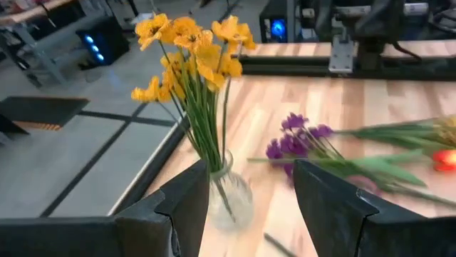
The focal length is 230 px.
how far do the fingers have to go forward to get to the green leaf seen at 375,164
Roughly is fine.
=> About 9 in
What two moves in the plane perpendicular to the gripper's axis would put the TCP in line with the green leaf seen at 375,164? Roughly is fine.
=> Right 9 in; down 5 in
